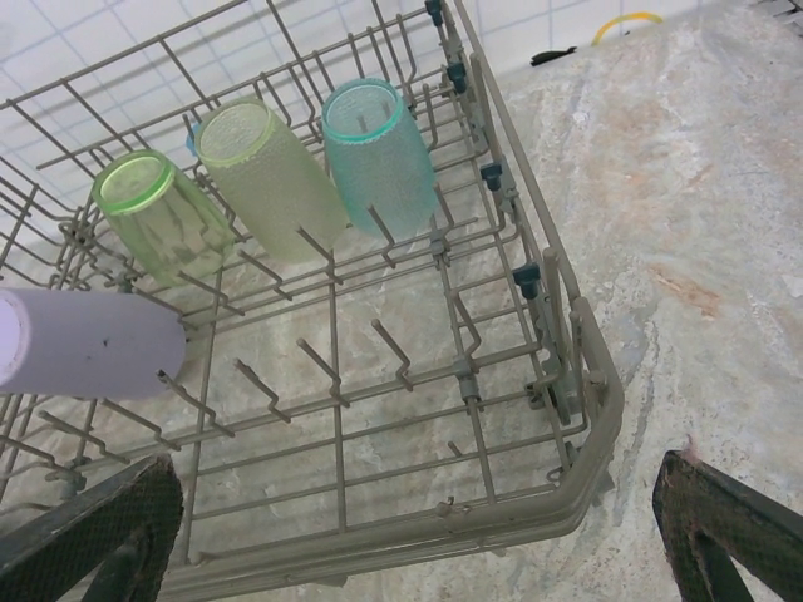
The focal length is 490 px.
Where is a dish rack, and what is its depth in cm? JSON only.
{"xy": [602, 401], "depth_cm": 15.7}
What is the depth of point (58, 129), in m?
0.558
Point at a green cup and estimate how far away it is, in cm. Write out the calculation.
Position in the image: (163, 220)
Endpoints: (115, 161), (209, 273)
Span in pixels = sqrt((209 - 115)^2 + (273 - 161)^2) = 146 px
True span: about 11.3 cm
Distance = focal length * true span / span in pixels = 490 * 11.3 / 146 = 37.9 cm
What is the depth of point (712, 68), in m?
0.434
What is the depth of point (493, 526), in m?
0.147
